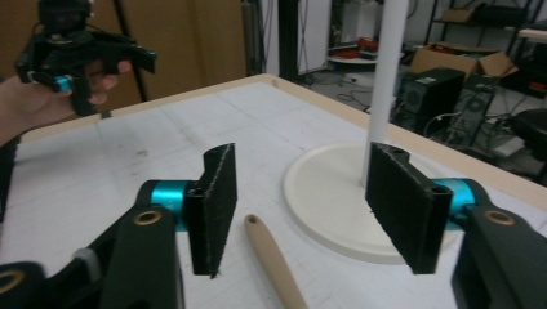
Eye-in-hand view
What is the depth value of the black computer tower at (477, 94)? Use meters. 1.431 meters
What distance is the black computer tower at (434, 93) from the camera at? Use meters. 1.500 meters
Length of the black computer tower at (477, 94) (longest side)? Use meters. 0.403 meters
